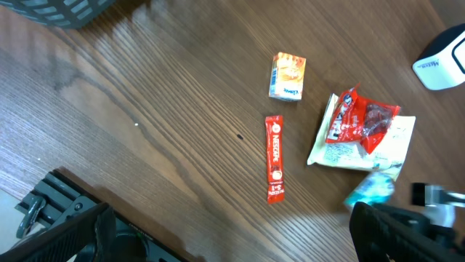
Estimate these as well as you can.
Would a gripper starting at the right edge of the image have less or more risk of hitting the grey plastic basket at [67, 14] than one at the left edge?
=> less
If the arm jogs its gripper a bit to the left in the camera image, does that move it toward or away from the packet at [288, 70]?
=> away from
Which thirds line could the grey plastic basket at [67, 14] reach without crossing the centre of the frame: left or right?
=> left
